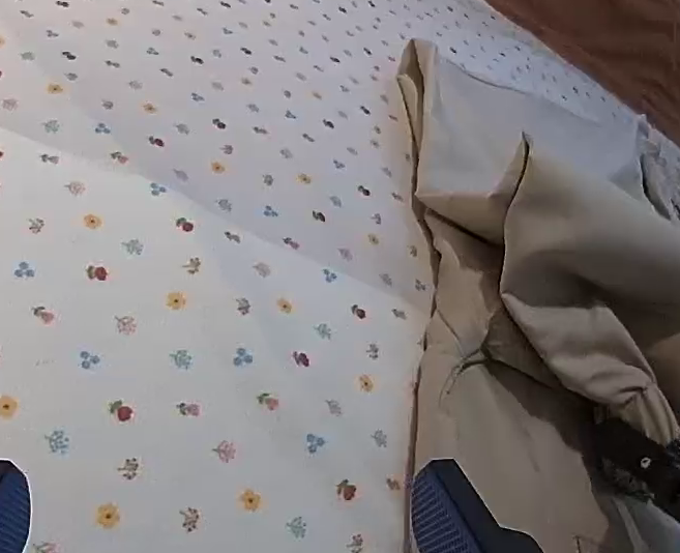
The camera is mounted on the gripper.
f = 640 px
Is the camera more than 6 in away from pixel (234, 302)? (Y/N)
Y
What's the camera's distance to pixel (454, 446) (inches)?
Pixel (454, 446) sits 9.5 in from the camera.
Camera-to-pixel (274, 143) range (inches)?
Pixel (274, 143) appears at a camera distance of 12.4 in.
When you look at this photo, can you tell me which of the two, pixel (634, 262) or pixel (649, 71), is positioned farther away from the camera that took it?
Of pixel (634, 262) and pixel (649, 71), the one farther from the camera is pixel (649, 71).
What depth would a depth sensor at the camera report for pixel (82, 436) (inches)?
By my estimate, pixel (82, 436) is 6.9 in from the camera.
What's the depth to pixel (47, 502) (inches)?
Seen from the camera, pixel (47, 502) lies at a depth of 6.2 in.
Work out how far pixel (82, 436) is from pixel (634, 262). Answer in inches.
The vector from pixel (82, 436) to pixel (634, 262) has a length of 9.3 in.
